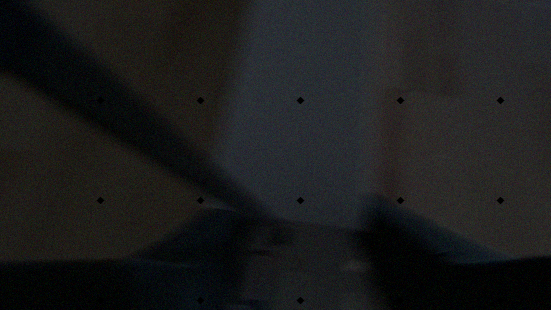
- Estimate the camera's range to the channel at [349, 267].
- 0.089 m
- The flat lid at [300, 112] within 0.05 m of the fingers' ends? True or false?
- true
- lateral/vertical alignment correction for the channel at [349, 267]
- 0.013 m to the right, then 0.009 m down
